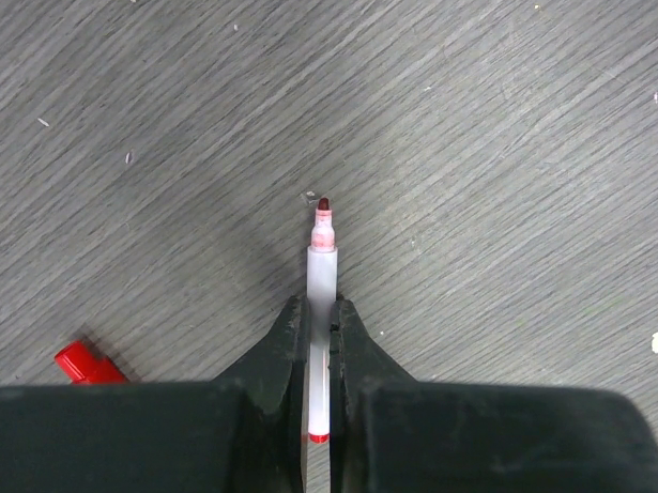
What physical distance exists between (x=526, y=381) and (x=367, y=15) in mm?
131

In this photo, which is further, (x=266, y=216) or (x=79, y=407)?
(x=266, y=216)

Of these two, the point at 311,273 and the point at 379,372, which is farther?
the point at 311,273

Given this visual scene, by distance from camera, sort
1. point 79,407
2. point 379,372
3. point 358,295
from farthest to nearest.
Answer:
point 358,295, point 379,372, point 79,407

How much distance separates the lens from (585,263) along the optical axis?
14.8 centimetres

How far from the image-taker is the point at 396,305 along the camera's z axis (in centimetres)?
15.1

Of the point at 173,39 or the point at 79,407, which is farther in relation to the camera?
the point at 173,39

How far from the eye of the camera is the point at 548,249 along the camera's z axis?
5.75 inches

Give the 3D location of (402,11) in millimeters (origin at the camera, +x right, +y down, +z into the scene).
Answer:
(19, -62, 122)

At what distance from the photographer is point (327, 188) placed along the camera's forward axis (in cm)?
13.8

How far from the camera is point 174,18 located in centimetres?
12.1

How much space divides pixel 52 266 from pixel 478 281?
0.444 feet

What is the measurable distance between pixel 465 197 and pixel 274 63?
0.067 meters

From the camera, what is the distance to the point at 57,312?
5.87 inches

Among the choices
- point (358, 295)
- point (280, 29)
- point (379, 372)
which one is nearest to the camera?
point (379, 372)

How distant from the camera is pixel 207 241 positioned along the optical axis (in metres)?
0.142

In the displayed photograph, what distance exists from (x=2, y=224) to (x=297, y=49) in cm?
10.3

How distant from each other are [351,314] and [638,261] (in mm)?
98

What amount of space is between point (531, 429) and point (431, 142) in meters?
0.112

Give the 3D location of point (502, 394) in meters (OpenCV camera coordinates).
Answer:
(0.013, 0.011, 0.034)

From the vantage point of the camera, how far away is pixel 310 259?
0.139m

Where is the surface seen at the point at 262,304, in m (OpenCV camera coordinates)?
(-0.022, 0.019, 0.150)

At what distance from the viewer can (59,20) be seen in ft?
0.394
